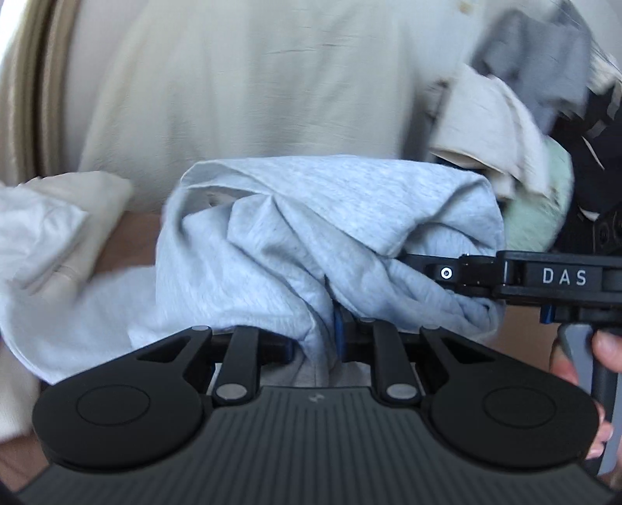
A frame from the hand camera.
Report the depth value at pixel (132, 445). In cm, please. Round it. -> approx. 4 cm
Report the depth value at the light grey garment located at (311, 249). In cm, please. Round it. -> approx. 12 cm
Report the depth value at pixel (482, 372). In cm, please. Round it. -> approx. 6 cm
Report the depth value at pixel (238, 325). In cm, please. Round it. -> approx. 10 cm
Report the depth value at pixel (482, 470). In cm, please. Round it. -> approx. 4 cm
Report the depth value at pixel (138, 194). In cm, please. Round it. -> approx. 56 cm
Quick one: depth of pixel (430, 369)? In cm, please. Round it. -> approx. 8 cm
